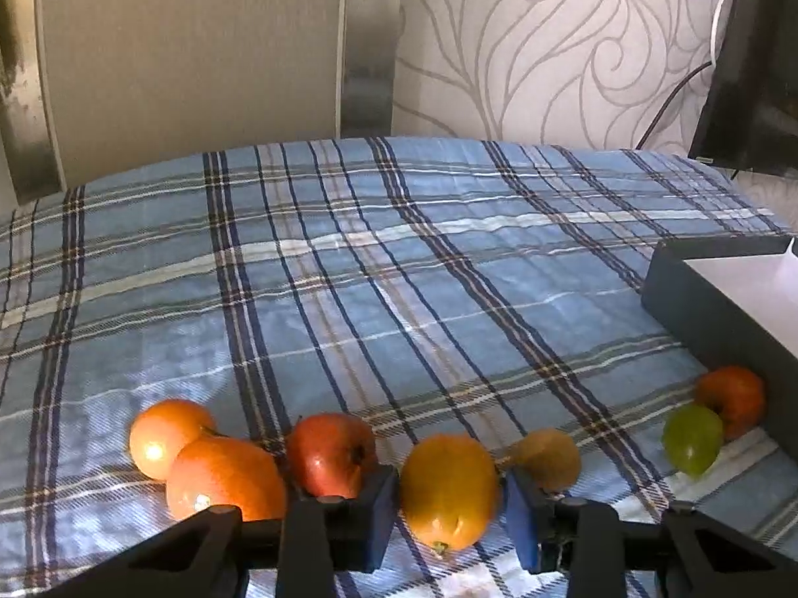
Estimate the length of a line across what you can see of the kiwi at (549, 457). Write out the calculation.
Actual size ≈ 2.4 cm
Opposite edges: (525, 436), (575, 480)
Size in pixels = √((575 − 525)² + (480 − 436)²) = 67 px
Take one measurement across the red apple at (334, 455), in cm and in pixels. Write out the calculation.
Actual size ≈ 3.0 cm
Opposite edges: (286, 455), (376, 455)
Size in pixels = 376 − 286 = 90 px
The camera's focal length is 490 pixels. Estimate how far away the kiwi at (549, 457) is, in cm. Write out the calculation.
Distance from the camera = focal length × actual size / size in pixels = 490 × 2.4 / 67 = 17.6 cm
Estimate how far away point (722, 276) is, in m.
0.288
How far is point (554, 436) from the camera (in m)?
0.172
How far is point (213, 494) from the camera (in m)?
0.125
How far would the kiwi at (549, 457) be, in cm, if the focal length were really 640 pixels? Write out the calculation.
Distance from the camera = focal length × actual size / size in pixels = 640 × 2.4 / 67 = 22.9 cm
